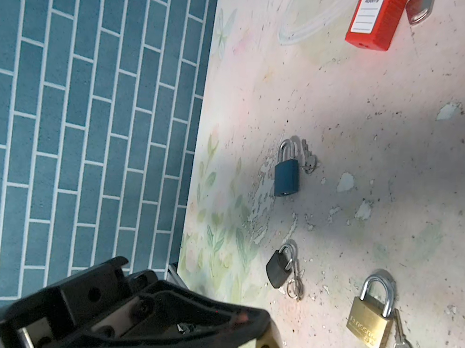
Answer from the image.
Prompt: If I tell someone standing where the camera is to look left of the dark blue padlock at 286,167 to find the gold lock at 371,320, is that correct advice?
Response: no

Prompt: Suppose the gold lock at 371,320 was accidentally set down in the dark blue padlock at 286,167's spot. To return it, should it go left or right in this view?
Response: right

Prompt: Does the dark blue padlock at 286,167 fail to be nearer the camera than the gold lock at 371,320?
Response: yes

